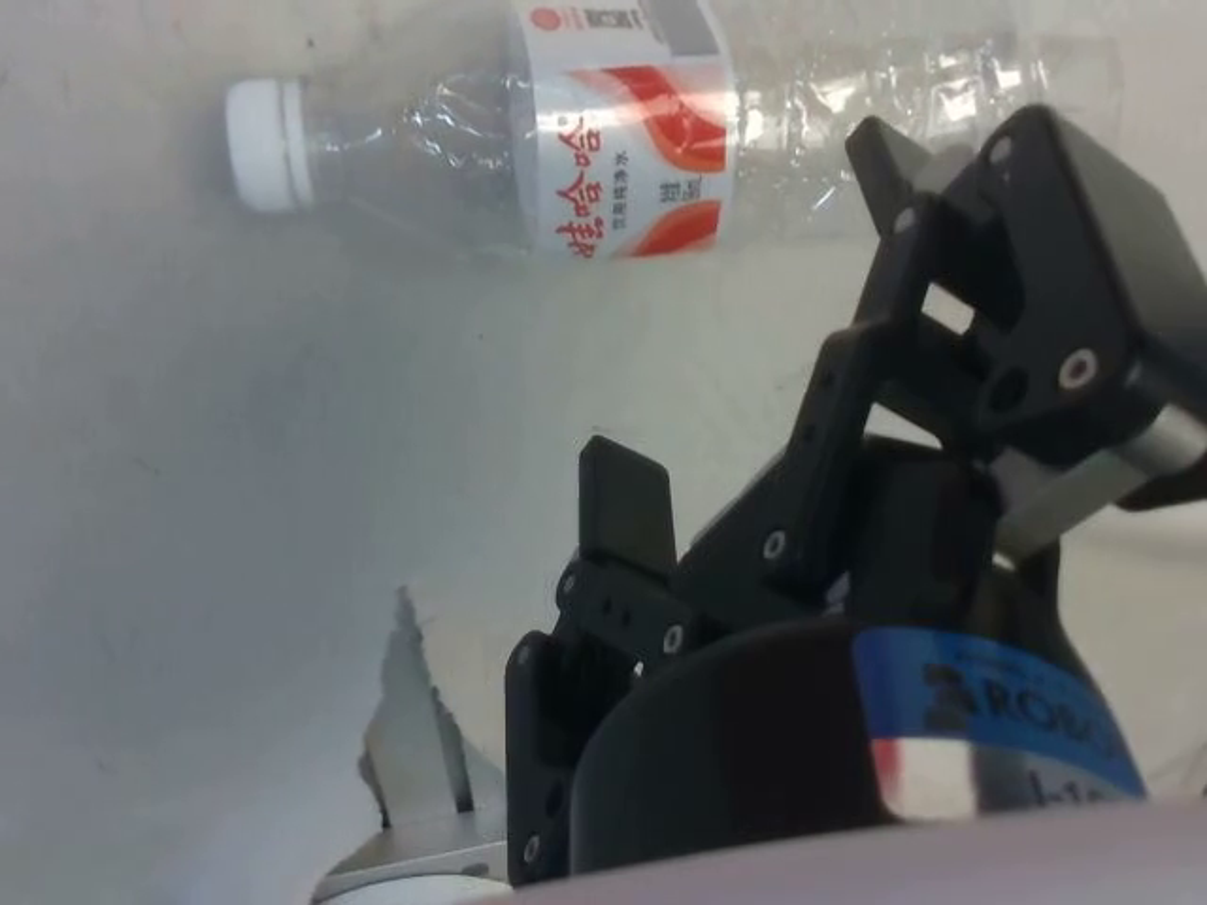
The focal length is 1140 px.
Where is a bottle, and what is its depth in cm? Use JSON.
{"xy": [621, 132], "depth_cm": 27.1}
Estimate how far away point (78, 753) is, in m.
0.470
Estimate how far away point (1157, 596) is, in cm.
53.8
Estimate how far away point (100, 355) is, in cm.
35.5
